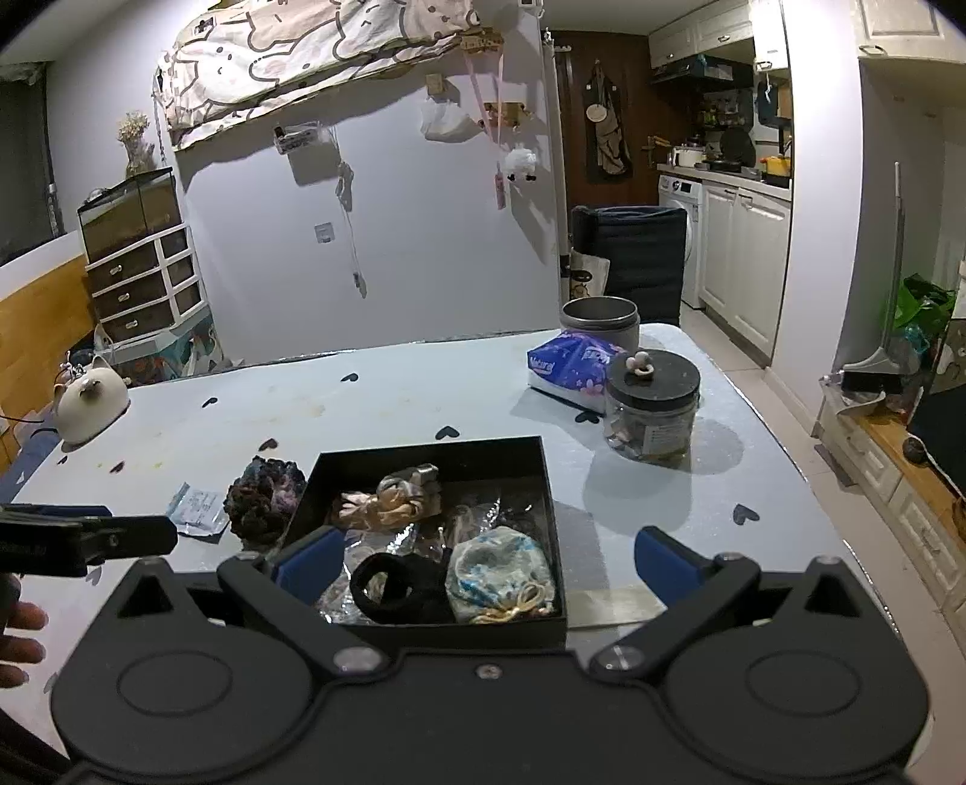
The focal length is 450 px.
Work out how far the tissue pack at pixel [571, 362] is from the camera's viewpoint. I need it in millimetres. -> 515 millimetres.
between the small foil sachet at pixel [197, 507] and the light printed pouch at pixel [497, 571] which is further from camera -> The small foil sachet.
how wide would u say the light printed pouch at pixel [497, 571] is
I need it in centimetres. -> 6.8 centimetres.
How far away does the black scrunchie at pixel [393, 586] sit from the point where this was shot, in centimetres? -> 28.5 centimetres.
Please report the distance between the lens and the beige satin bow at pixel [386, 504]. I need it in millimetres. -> 358 millimetres.
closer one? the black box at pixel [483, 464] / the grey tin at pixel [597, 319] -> The black box.
